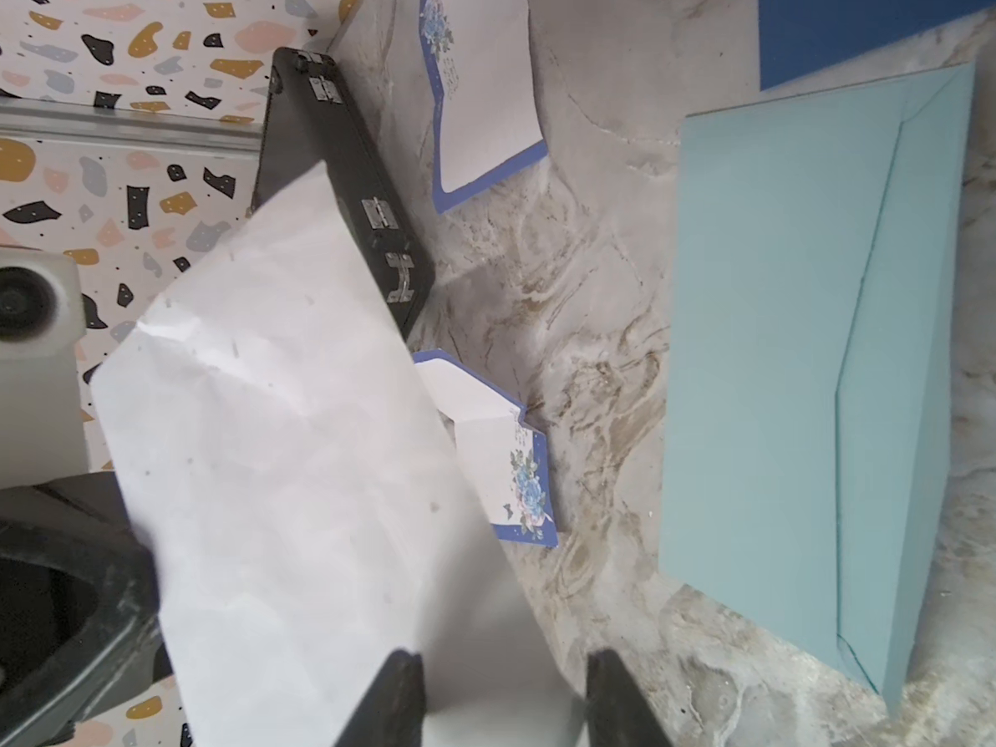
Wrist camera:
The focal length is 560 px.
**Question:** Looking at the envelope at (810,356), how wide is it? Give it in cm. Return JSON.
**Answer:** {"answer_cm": 11.5}

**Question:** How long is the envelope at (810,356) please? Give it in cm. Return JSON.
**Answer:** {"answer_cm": 22.0}

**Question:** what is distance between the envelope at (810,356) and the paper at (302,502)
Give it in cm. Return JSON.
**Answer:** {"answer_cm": 21.1}

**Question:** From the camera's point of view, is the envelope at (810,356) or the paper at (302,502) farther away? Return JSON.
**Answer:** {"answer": "envelope"}

